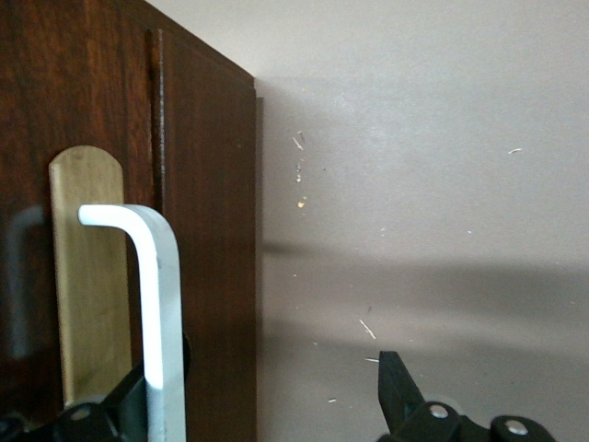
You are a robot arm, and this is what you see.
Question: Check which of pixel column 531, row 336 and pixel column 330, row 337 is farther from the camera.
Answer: pixel column 330, row 337

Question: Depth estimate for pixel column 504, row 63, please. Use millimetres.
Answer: 212

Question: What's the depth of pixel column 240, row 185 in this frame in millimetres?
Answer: 240

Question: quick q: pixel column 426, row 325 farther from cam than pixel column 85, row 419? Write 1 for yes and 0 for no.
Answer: 1

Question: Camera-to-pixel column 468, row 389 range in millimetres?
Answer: 236

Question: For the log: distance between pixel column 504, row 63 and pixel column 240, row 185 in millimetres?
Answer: 180

